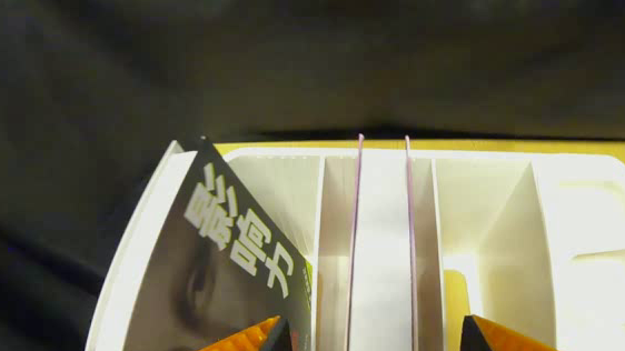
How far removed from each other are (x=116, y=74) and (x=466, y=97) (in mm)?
411

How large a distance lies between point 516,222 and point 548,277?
7.7cm

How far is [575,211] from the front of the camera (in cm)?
21.8

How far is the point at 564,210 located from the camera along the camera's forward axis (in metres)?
0.221

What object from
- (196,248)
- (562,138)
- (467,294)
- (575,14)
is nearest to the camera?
(196,248)

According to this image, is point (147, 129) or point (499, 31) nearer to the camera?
point (499, 31)

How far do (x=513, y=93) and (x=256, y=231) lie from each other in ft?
1.170

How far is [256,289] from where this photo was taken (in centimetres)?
23.5

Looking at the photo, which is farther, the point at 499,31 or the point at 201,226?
the point at 499,31

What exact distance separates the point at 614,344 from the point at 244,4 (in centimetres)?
43.2

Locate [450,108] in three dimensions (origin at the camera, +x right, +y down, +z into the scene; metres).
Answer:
(0.176, -0.100, 0.425)

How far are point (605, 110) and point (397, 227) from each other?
0.483 meters

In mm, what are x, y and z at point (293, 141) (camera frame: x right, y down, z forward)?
(-29, -56, 520)

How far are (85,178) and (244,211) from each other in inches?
11.45

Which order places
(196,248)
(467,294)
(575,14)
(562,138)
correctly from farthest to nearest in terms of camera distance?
1. (562,138)
2. (467,294)
3. (575,14)
4. (196,248)

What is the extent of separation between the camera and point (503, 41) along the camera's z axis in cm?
30.2

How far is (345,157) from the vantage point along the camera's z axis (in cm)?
25.5

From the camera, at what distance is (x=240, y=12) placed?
288 millimetres

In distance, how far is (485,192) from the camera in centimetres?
28.2

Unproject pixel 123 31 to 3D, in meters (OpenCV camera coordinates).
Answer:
(-0.194, -0.157, 0.290)

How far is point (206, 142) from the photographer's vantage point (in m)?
0.200

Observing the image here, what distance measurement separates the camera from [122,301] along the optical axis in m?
0.133

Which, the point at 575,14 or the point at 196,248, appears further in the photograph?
the point at 575,14
